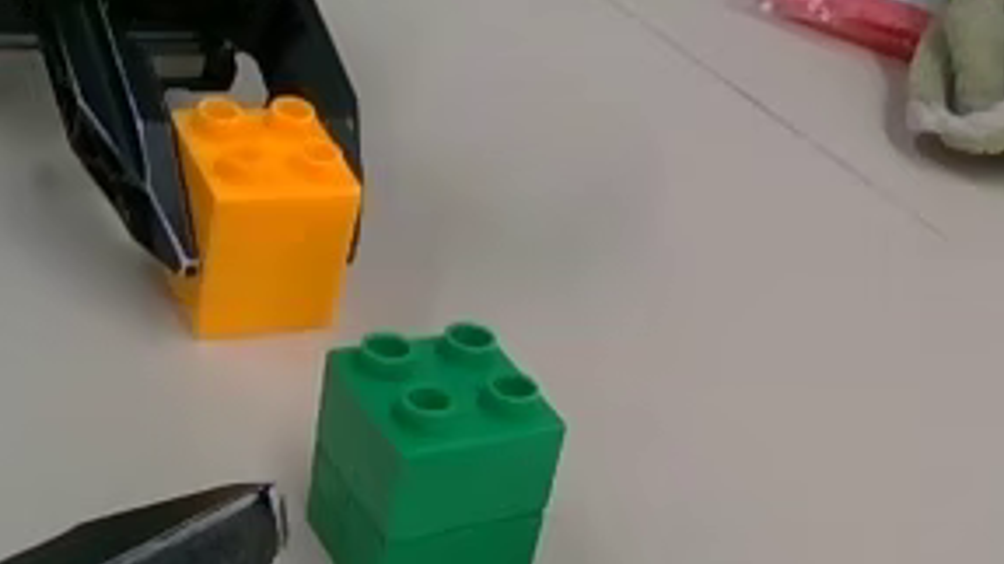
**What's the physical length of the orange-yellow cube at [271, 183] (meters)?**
approx. 0.046 m

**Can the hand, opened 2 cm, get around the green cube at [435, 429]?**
no

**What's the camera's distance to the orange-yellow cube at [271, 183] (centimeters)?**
approx. 27.6 cm

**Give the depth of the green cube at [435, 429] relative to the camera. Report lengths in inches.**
approx. 8.8 in

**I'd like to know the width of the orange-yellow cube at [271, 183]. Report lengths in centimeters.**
approx. 3.2 cm

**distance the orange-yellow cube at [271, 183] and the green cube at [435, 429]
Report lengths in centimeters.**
approx. 8.3 cm

